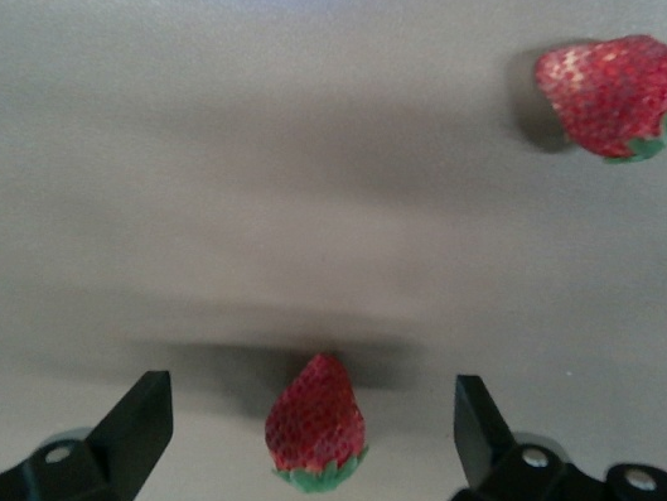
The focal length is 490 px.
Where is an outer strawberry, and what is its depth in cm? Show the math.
Location: (618, 94)
Edges: (615, 39), (635, 161)
Span in pixels = sqrt((635 - 615)**2 + (161 - 39)**2) = 124 px
Actual span ~ 3.0 cm
Depth = focal length * actual span / span in pixels = 490 * 3.0 / 124 = 11.9 cm
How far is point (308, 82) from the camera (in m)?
0.133
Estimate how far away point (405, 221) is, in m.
0.147
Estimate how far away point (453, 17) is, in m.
0.128
